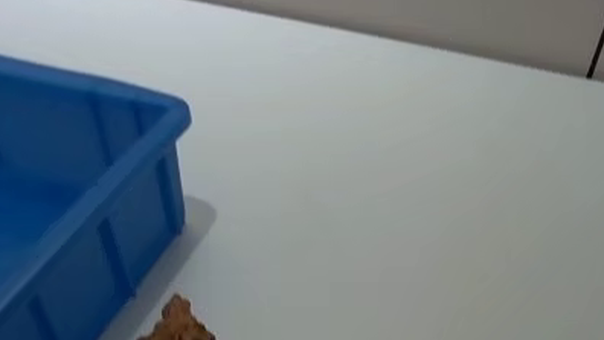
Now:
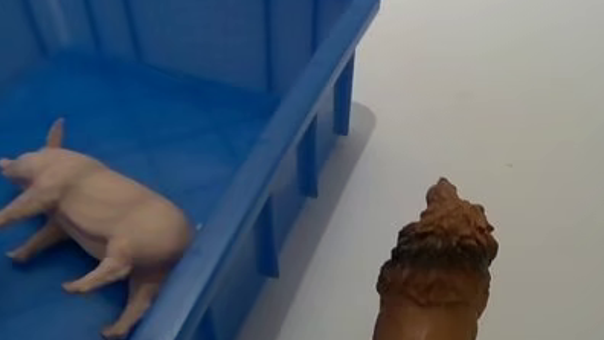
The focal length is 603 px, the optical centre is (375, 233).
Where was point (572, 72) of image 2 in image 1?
[420, 162]
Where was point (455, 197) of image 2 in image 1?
[182, 313]
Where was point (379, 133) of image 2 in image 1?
[215, 230]
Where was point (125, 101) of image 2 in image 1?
out of view
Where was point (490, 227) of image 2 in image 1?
out of view
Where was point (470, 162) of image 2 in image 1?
[296, 256]
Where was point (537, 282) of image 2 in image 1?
out of view
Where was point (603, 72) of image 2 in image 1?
[450, 161]
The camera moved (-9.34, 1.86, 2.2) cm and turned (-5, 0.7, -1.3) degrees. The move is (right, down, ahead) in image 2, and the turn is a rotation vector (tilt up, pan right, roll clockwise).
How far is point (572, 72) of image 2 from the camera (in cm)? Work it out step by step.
Match in image 1: (420, 162)
Lens distortion: small
Corrected for the turn = (420, 162) rotated by (5, -0.7, 1.3) degrees = (415, 109)
Parallax in x = 415 − 572 = -157 px
Pixels from centre = 415 − 375 = 40 px
Depth = (focal length × move right − pixels from centre × move ahead) / parallax = (603 × (-9.34) − 40 × 2.2) / (-157) = (-5632.02 − 88) / (-157) = -5720.02 / (-157) = 36.4 cm
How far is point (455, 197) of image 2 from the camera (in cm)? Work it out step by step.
Match in image 1: (182, 313)
Lens distortion: small
Corrected for the turn = (182, 313) rotated by (5, -0.7, 1.3) degrees = (174, 256)
Parallax in x = 174 − 455 = -281 px
Pixels from centre = 174 − 375 = -201 px
Depth = (focal length × move right − pixels from centre × move ahead) / parallax = (603 × (-9.34) − (-201) × 2.2) / (-281) = (-5632.02 − (-442.2)) / (-281) = -5189.82 / (-281) = 18.5 cm
